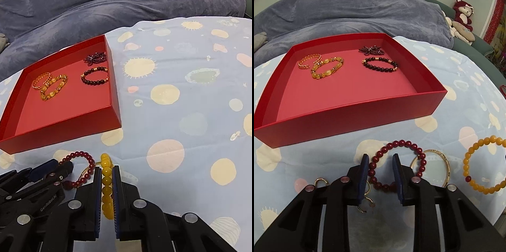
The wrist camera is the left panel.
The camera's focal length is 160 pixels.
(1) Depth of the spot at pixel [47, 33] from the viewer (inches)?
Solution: Close to 32.0 in.
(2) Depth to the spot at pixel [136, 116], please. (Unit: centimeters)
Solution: Approximately 25.0 cm.
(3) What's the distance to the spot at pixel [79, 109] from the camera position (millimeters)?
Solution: Its depth is about 290 mm.
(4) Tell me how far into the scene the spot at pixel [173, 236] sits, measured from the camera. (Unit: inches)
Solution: Maybe 2.5 in.
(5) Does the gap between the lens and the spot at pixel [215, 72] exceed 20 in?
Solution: No.
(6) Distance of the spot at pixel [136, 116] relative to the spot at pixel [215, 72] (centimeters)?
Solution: Close to 17.3 cm.
